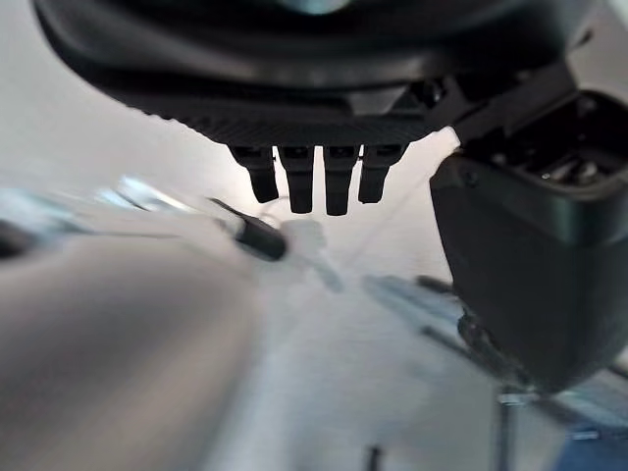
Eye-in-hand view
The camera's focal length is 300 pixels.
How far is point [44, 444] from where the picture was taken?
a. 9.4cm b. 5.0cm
a. 9.4cm

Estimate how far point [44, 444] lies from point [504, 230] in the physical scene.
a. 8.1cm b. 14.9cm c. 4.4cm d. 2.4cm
b. 14.9cm

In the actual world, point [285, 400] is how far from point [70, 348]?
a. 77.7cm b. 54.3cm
b. 54.3cm

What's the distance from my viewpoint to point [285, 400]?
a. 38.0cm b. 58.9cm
b. 58.9cm

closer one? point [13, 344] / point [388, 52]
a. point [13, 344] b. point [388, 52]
b. point [388, 52]

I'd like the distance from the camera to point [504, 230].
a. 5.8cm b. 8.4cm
a. 5.8cm

